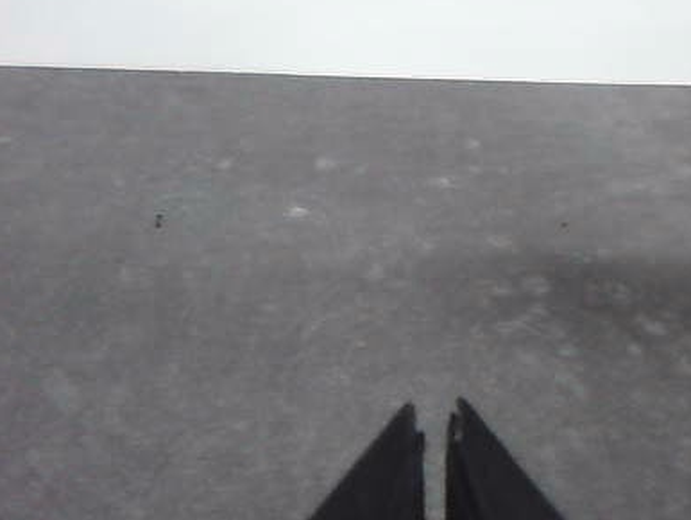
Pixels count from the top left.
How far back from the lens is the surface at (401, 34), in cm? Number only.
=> 70.7
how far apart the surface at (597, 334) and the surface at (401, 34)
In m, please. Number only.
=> 0.405
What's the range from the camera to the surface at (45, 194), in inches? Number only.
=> 19.9
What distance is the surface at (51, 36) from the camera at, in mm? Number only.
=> 702
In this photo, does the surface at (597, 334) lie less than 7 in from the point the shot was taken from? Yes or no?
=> no
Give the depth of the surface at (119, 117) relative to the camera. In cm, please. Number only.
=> 62.0
